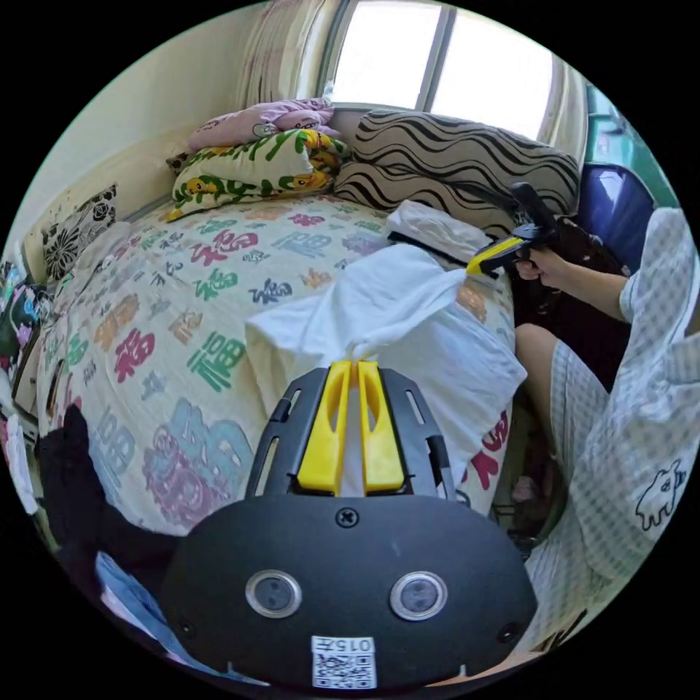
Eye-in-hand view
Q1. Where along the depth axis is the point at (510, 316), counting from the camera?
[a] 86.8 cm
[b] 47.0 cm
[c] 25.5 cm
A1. [b] 47.0 cm

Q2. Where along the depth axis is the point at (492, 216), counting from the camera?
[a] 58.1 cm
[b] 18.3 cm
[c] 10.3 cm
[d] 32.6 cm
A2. [a] 58.1 cm

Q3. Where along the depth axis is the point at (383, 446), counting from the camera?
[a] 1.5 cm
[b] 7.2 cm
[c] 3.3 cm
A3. [b] 7.2 cm

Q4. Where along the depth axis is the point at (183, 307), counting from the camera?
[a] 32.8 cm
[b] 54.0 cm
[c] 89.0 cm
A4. [a] 32.8 cm

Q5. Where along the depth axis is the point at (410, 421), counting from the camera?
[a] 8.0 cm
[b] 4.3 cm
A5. [a] 8.0 cm

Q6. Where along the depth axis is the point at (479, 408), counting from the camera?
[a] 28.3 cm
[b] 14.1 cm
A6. [a] 28.3 cm

